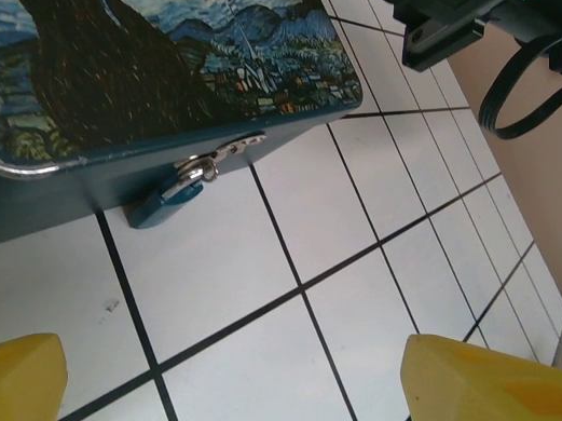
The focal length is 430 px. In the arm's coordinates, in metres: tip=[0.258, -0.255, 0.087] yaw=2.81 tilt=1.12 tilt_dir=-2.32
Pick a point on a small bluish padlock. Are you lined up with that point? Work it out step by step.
Small bluish padlock: at (167, 200)
Where the gripper would land if it went straight down: (85, 382)
Error right in the image ~ 0.010 m
Error up in the image ~ 0.064 m
Image right, in the arm's axes = (cos(yaw), sin(yaw)) = (cos(2.81), sin(2.81)) = (-0.946, 0.326)
Image up, in the arm's axes = (-sin(yaw), cos(yaw)) = (-0.326, -0.946)
Move = error right * image right + error up * image up = 0.010 * (-0.946, 0.326) + 0.064 * (-0.326, -0.946) = (-0.030, -0.057) m
Target = tip + move = (0.258, -0.255) + (-0.030, -0.057) = (0.228, -0.312) m
Distance to move = sqrt((-0.030)**2 + (-0.057)**2) = 0.064 m
Lined up (within 0.02 m)? 0.064 >= 0.02, so no
